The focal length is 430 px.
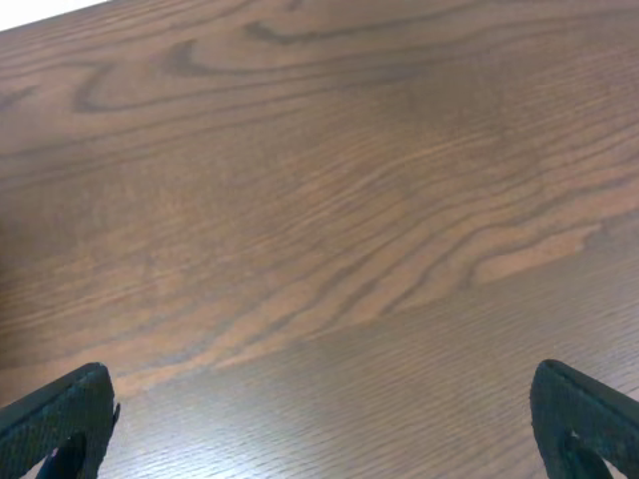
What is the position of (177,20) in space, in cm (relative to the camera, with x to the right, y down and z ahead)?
(-13.0, -20.1, 39.2)

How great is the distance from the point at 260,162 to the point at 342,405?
21.1 cm

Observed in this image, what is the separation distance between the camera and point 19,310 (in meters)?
0.35

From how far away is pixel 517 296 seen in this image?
35.5 cm

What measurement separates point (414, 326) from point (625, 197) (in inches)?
8.37

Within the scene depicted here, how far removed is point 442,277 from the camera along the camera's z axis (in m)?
0.36

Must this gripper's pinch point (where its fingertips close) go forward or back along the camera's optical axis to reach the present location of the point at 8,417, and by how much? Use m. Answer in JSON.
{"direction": "back", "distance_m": 0.024}

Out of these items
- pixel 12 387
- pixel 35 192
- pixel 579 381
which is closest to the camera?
pixel 579 381

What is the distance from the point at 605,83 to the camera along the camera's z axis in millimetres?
383

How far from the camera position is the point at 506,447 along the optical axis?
0.34 m

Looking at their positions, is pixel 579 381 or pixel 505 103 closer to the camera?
pixel 579 381

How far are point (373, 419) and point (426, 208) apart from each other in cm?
17.7

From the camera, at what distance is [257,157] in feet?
1.22

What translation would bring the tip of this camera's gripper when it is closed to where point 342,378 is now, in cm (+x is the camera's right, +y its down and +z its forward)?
(2.0, 7.6, 25.0)

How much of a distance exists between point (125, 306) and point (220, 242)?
0.09 m

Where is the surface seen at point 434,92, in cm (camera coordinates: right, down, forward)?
(10.2, -13.0, 38.1)

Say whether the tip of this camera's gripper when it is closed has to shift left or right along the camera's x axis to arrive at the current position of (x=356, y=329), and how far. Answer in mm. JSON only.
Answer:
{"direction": "right", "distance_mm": 31}

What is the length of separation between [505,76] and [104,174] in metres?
0.36

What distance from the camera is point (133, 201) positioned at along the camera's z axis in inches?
14.42

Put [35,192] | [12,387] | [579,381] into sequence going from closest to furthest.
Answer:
[579,381]
[12,387]
[35,192]

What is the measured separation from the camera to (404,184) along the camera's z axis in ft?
1.21

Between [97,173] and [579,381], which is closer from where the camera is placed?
[579,381]

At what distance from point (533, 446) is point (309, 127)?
316 millimetres

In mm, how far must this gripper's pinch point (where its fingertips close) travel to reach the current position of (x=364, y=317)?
261

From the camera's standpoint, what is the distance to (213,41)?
1.274 feet

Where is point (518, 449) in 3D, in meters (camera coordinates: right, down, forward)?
(0.155, 0.164, 0.336)

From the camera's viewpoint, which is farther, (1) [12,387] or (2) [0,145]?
(2) [0,145]
